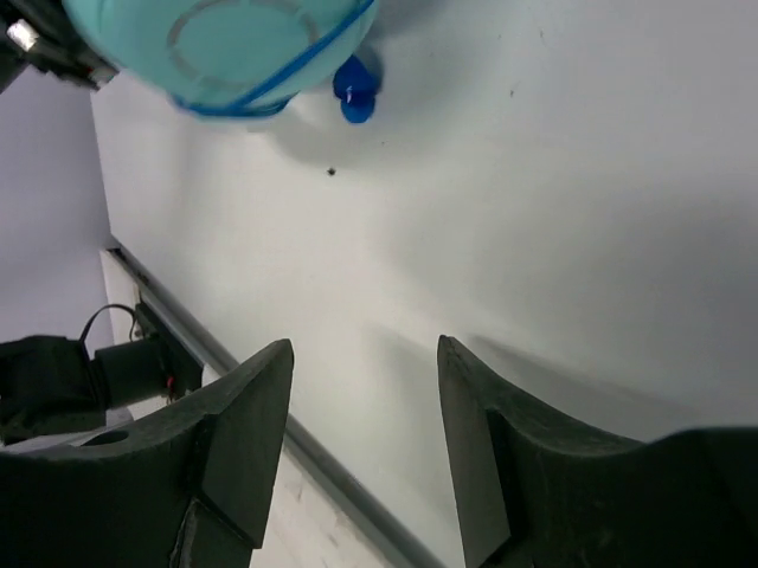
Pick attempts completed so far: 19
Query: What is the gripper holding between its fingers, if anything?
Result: Nothing
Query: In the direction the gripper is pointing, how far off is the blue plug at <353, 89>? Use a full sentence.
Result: The fingertips would come level with the blue plug at <353, 89> after a forward move of 3 inches.
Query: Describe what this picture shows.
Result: Two black gripper fingers are open over a white tabletop, with a rounded teal object with a blue band and a small blue item near the top, and black equipment with a cable at the left.
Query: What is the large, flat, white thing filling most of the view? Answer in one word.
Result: Table
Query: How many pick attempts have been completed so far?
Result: 19 pick attempts have been completed so far.
